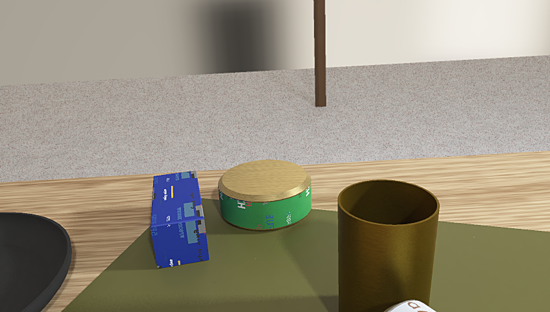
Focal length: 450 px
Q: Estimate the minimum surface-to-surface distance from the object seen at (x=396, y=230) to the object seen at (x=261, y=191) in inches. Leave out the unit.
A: 3.9
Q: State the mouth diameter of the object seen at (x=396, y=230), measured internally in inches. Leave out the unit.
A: 2.1
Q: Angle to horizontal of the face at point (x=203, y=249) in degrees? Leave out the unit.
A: 90
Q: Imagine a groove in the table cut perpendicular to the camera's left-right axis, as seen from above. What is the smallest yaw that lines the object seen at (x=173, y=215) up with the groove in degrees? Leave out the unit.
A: 12
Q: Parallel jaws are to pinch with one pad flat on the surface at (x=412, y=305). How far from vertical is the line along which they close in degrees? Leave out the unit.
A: 15
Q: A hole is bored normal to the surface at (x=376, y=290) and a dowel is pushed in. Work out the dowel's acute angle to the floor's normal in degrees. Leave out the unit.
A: 89
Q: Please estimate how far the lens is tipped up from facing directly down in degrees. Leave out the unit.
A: 68
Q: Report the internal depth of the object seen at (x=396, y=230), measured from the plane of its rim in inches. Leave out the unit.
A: 3.1
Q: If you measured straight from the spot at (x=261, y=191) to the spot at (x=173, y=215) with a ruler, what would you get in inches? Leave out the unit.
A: 3.0
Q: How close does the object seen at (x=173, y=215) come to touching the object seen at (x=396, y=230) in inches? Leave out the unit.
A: 4.4
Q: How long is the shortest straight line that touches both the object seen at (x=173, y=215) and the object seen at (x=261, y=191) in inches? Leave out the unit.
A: 0.7
